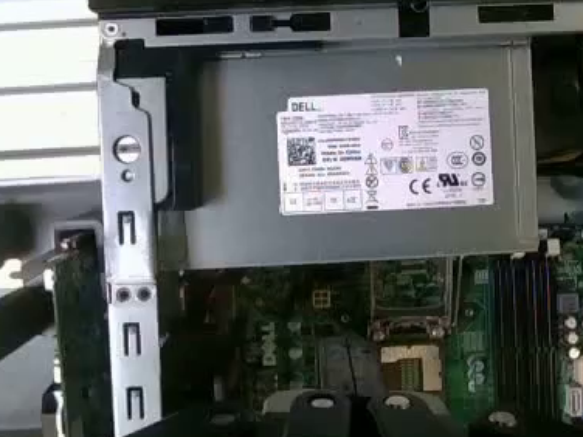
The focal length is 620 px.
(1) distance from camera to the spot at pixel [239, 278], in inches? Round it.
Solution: 14 inches.
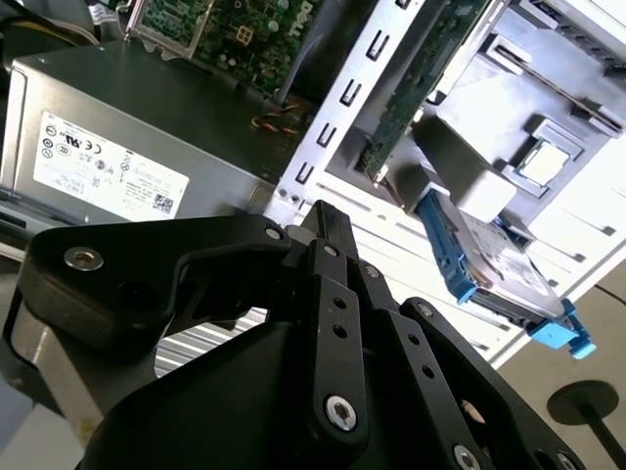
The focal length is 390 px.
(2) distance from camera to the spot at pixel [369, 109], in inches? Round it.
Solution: 13 inches.
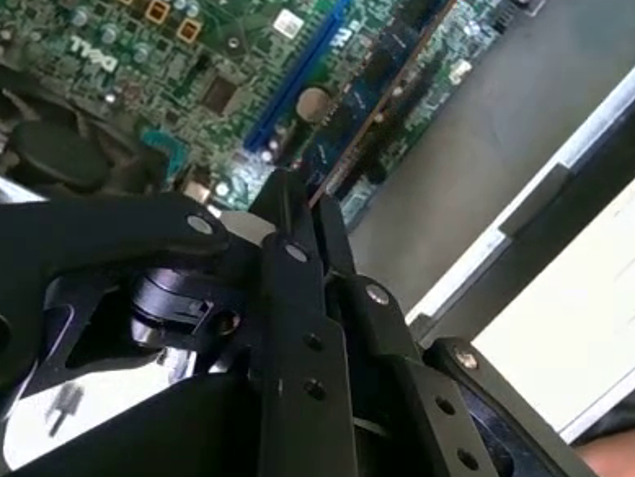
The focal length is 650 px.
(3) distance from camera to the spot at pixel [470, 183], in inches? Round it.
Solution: 12 inches.
